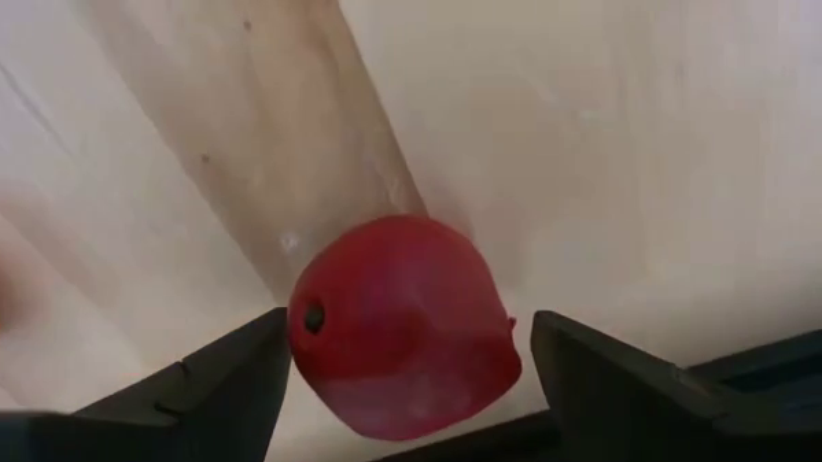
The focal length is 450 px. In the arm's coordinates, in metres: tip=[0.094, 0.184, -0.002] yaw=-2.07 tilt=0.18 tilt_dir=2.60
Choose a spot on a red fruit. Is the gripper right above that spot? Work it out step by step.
Red fruit: pixel (404, 326)
Going straight down, the gripper lands at: (422, 325)
Gap right in the picture ≈ -0.006 m
Gap up in the picture ≈ 0.017 m
Picture right, in the arm's axes = (cos(yaw), sin(yaw)) = (cos(-2.07), sin(-2.07)) = (-0.479, -0.878)
Picture up, in the arm's axes = (-sin(yaw), cos(yaw)) = (0.878, -0.479)
Move = gap right × picture right + gap up × picture up = -0.006 × (-0.479, -0.878) + 0.017 × (0.878, -0.479) = (0.018, -0.003) m
Goal = tip + move = (0.094, 0.184) + (0.018, -0.003) = (0.112, 0.181) m
Distance to move = √(0.018² + (-0.003)²) = 0.018 m
Lined up (within 0.02 m)? 0.018 < 0.02, so yes
